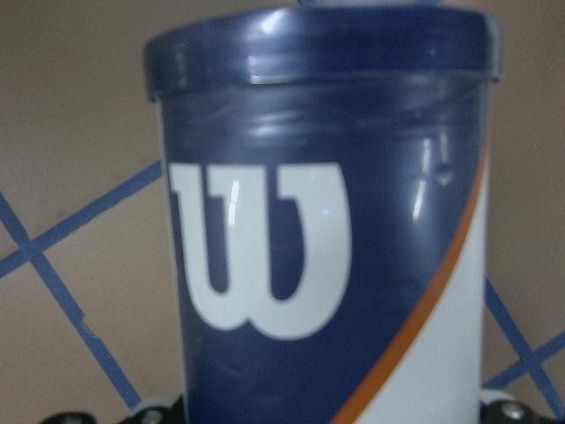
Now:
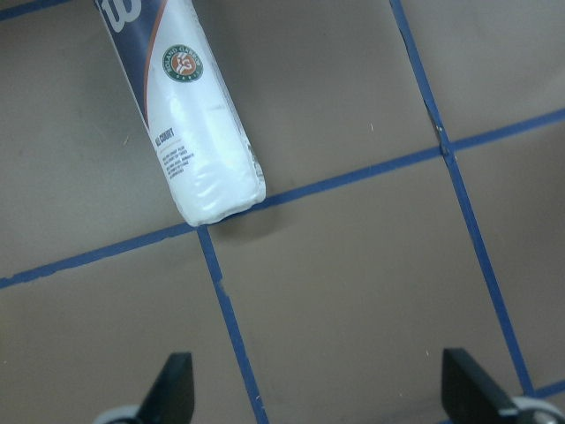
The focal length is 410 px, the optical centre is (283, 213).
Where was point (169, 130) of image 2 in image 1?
out of view
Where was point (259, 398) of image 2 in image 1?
out of view
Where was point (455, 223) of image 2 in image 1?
hidden
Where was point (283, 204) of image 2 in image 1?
[138, 193]
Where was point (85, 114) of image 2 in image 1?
out of view
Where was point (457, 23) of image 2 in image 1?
out of view
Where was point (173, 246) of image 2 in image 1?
[4, 288]
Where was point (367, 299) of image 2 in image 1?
hidden
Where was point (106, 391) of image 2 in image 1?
out of view
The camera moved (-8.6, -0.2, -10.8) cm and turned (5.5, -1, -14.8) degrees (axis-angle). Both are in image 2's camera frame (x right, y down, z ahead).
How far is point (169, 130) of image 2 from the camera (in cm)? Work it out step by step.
Match in image 1: out of view, so can't triangulate
Estimated depth: about 30.8 cm
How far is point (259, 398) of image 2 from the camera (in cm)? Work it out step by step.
Match in image 1: out of view, so can't triangulate
Estimated depth: about 36.7 cm
